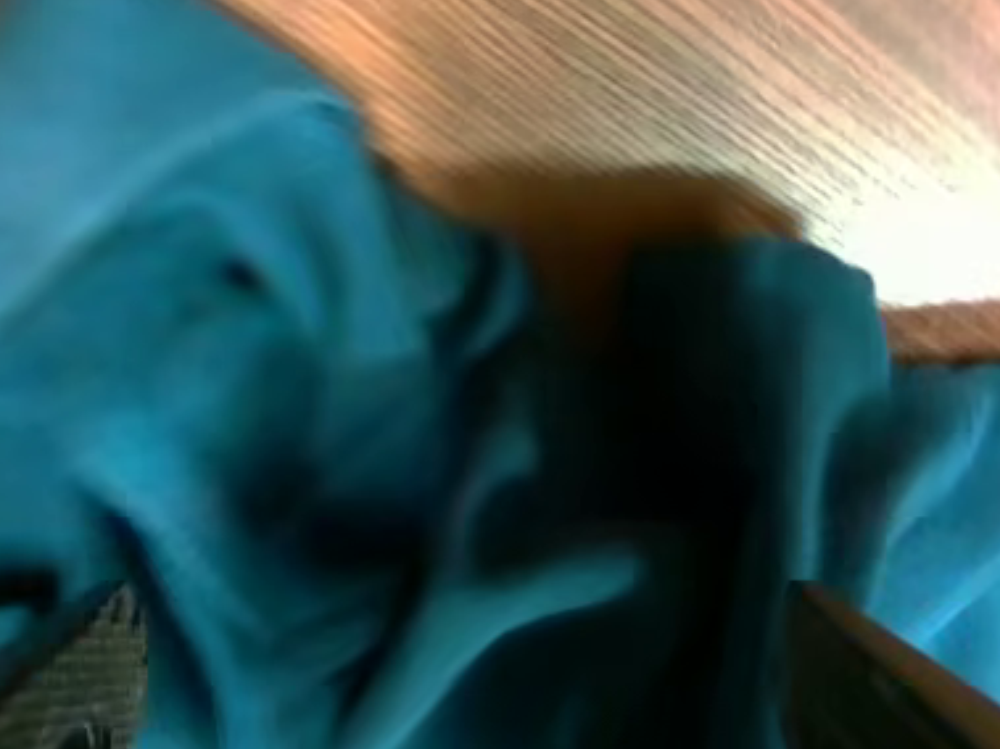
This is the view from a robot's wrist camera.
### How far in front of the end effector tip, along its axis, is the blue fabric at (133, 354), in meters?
about 0.069 meters

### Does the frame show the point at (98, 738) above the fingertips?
no

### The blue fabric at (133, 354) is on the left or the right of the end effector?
left

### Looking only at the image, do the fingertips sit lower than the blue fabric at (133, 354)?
yes

